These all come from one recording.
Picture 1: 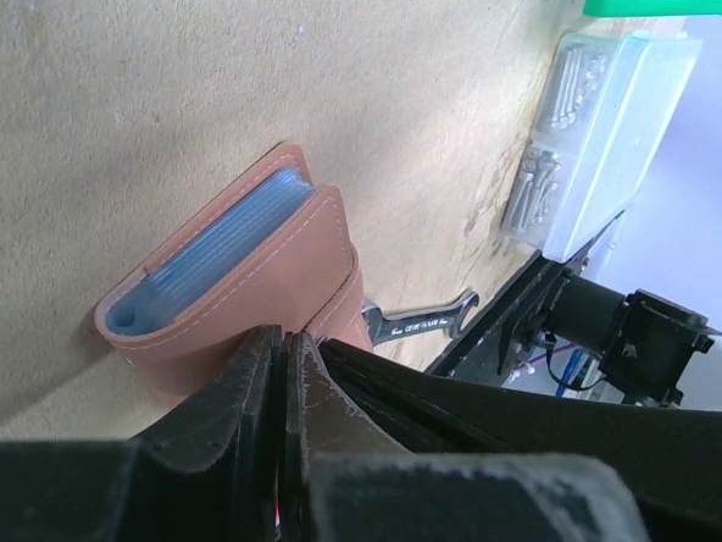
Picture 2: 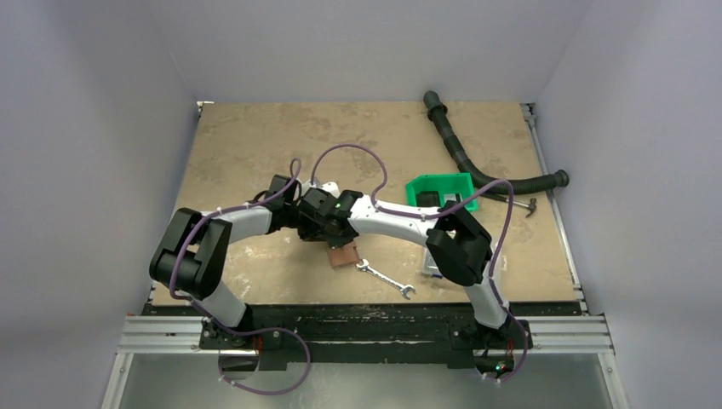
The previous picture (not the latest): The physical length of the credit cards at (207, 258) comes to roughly 2.7 inches.
